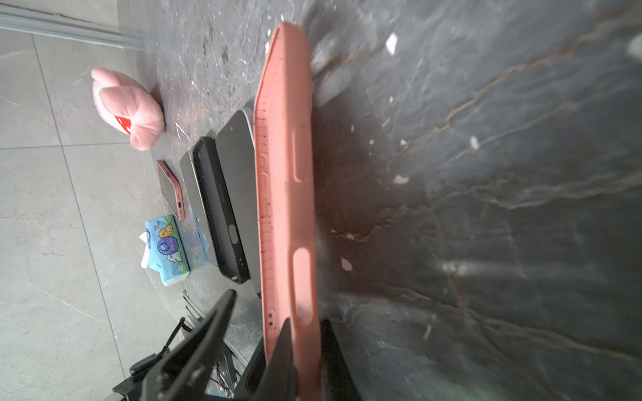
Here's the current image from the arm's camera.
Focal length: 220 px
<question>Checking: how far is the surface at (x=46, y=208) from my camera right now? A rough figure will do. Tell me briefly.</question>
<answer>Approximately 531 mm.</answer>
<question>What's the range from the camera to the surface at (x=539, y=362)? A rough figure will do. Tell me briefly.</question>
<answer>Its depth is about 67 mm.</answer>
<question>Not the pixel distance, the real one: how far is the surface at (x=413, y=286) from the surface at (x=122, y=97)? A rough figure will do. Tell me briefly.</question>
<answer>431 mm</answer>
<question>For the surface at (x=122, y=97) and the surface at (x=350, y=297), how much farther from the camera is the first? A rough figure will do. Tell me briefly.</question>
<answer>About 205 mm.</answer>
<question>what depth is the surface at (x=413, y=286) at
A rough figure will do. Tell me briefly.</question>
<answer>That's 93 mm.</answer>
<question>200 mm — is the surface at (x=119, y=265) closer than that to the camera? (Y/N)</question>
<answer>N</answer>
<question>Could you check if the surface at (x=502, y=154) is closer to the camera than 120 mm? (Y/N)</question>
<answer>Y</answer>
